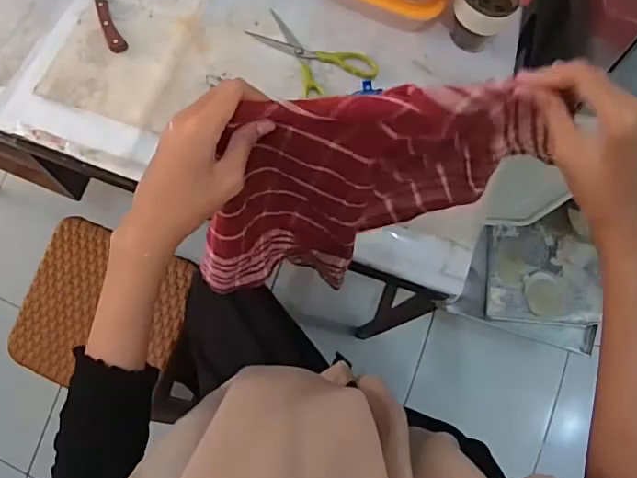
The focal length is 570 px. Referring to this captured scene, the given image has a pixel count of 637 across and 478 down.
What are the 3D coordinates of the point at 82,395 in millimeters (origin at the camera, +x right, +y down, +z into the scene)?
(-163, 115, 367)

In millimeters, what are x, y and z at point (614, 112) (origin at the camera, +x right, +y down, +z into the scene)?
(180, -70, 300)

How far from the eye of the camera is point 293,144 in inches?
17.18

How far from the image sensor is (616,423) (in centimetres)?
35.6

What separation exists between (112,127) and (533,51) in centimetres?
75.9

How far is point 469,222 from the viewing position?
0.660 meters

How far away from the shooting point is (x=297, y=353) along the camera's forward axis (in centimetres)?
60.1

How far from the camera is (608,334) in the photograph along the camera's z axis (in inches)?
14.18

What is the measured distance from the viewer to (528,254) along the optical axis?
4.067 ft

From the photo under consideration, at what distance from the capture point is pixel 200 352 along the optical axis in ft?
2.213

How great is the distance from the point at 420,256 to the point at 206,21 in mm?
421

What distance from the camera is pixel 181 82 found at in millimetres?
690

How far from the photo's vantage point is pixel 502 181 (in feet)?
2.127

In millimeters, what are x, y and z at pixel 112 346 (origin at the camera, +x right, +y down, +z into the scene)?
(-138, 76, 364)
